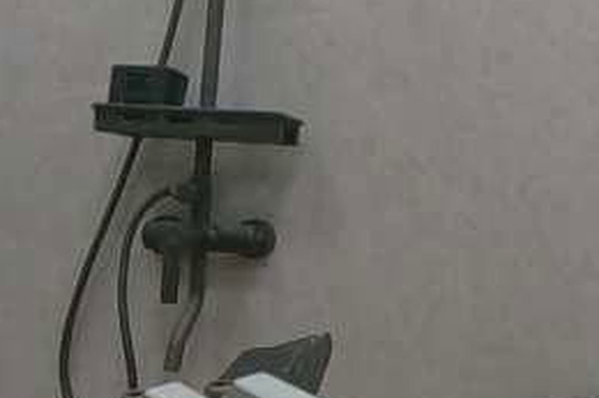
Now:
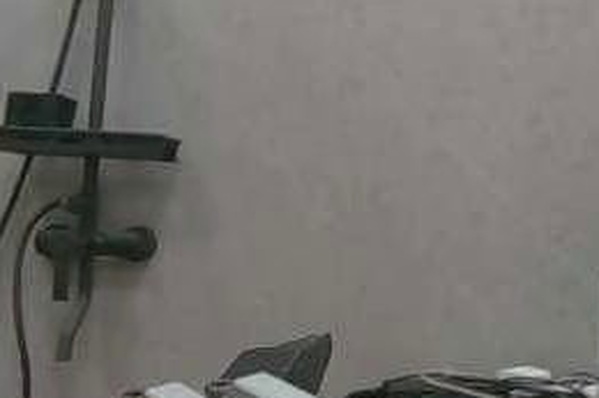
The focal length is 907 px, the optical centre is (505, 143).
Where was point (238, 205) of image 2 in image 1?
[367, 196]
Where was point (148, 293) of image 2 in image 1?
[267, 295]
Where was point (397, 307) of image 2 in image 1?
[550, 317]
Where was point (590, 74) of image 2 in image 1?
out of view
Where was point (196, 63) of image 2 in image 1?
[320, 33]
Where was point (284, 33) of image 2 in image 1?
out of view
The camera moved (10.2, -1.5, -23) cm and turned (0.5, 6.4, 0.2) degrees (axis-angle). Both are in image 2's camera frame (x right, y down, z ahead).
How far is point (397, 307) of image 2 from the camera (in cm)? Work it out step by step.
Same point in image 1: (550, 317)
Lens distortion: small
With the camera's turn undone = (550, 317) rotated by (-0.5, -6.4, -0.2) degrees = (449, 325)
Parallax in x = 449 - 397 = 52 px
Pixels from centre = 449 - 505 = -56 px
Depth = (focal length * move right - pixels from centre * move ahead) / parallax = (907 * 10.2 - (-56) * (-23)) / 52 = (9251.4 - 1288) / 52 = 7963.4 / 52 = 153.1 cm
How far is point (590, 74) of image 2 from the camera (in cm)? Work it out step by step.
Same point in image 1: out of view, so can't triangulate
Estimated depth ≈ 156.5 cm
